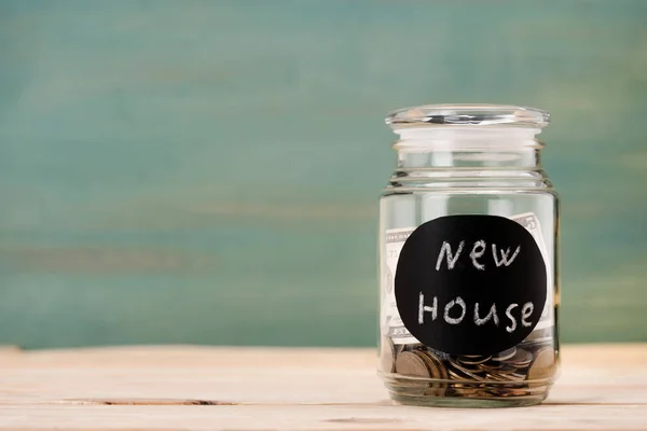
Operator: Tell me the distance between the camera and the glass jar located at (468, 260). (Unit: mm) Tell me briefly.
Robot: It's roughly 814 mm from the lens.
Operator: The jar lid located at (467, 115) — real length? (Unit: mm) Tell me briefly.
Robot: Roughly 92 mm.
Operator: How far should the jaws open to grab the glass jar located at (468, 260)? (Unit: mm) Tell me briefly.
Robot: I'd estimate 99 mm.
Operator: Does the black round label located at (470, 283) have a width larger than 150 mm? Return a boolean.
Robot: false
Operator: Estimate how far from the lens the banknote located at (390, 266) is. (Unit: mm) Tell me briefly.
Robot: The banknote located at (390, 266) sits about 842 mm away.
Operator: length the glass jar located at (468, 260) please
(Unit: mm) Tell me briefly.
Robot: Around 169 mm, longest side.
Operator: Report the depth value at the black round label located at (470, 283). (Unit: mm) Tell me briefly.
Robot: About 814 mm from the camera.
